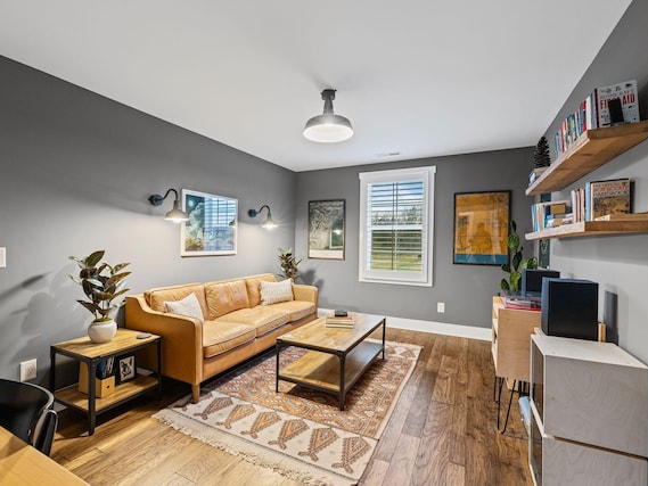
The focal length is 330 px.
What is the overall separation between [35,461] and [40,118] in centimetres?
245

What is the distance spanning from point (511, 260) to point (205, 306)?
3.68 m

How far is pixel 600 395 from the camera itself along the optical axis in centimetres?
144

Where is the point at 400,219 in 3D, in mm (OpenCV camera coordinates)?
(1103, -350, 4830)

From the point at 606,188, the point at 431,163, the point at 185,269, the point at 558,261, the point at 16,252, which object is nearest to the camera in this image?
the point at 606,188

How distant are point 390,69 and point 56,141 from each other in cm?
253

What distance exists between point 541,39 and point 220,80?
2111 mm

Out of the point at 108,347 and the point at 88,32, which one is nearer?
the point at 88,32

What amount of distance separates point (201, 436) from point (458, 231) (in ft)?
12.4

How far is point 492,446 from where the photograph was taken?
211cm

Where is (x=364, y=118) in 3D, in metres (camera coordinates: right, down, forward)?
(0.39, -1.20, 3.19)

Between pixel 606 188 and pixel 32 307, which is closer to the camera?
pixel 606 188

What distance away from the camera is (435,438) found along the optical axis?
2.17 meters

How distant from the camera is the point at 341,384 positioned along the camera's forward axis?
2465mm

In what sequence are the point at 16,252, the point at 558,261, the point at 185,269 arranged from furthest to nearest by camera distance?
1. the point at 185,269
2. the point at 558,261
3. the point at 16,252

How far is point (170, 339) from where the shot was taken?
2568 millimetres

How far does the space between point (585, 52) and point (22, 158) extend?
3807 mm

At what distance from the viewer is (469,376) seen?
10.4 feet

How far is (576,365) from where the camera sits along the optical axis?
4.85 feet

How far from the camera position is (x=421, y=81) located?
8.11ft

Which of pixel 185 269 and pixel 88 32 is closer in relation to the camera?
pixel 88 32

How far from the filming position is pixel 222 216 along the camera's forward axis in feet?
13.1

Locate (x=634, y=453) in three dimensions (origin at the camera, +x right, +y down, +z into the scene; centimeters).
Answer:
(128, 87, 141)
